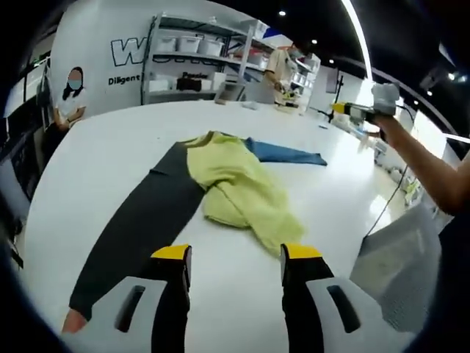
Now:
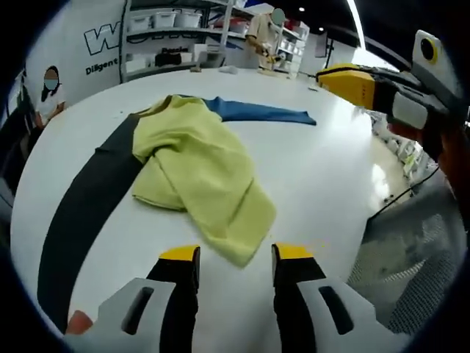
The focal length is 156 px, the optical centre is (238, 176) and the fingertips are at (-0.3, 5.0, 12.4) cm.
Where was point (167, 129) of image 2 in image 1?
[222, 165]
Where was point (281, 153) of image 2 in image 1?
[304, 190]
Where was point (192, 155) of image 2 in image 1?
[244, 188]
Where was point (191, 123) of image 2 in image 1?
[239, 162]
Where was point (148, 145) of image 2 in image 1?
[211, 177]
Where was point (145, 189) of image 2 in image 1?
[217, 211]
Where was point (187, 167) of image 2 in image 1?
[246, 198]
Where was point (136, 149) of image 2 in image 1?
[198, 178]
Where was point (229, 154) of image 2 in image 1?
[273, 190]
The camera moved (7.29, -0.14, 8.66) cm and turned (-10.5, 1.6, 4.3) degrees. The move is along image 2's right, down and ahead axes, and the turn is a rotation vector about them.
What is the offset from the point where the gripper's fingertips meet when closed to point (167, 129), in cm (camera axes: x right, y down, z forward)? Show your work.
Same point in image 1: (222, 165)
Lens distortion: too large to triangulate
Depth by eye ≈ 22.7 cm
Right of the camera ≈ -11.5 cm
Down from the camera ≈ -7.7 cm
Offset = (right, down, depth) - fingertips = (-11.5, -7.7, 22.7) - (-0.3, 5.0, 12.4) = (-11.2, -12.7, 10.3) cm
Is that point where the fingertips would close? no
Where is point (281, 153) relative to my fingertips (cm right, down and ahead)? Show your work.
Same point in image 1: (304, 190)
Lens distortion: too large to triangulate
Depth by eye ≈ 27.4 cm
Right of the camera ≈ 7.8 cm
Down from the camera ≈ -4.2 cm
Offset = (right, down, depth) - fingertips = (7.8, -4.2, 27.4) - (-0.3, 5.0, 12.4) = (8.1, -9.2, 15.0) cm
Is that point where the fingertips would close? no
